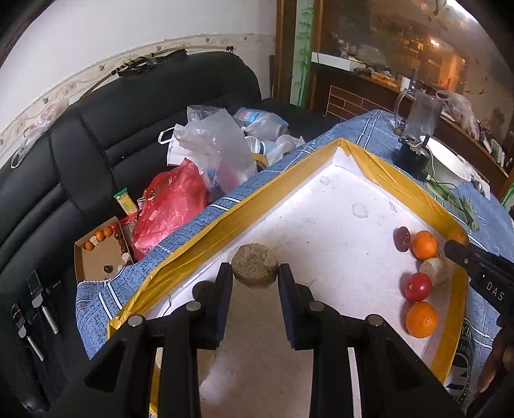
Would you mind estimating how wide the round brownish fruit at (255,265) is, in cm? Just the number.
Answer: 2.8
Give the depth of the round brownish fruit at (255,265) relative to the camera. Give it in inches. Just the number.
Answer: 4.6
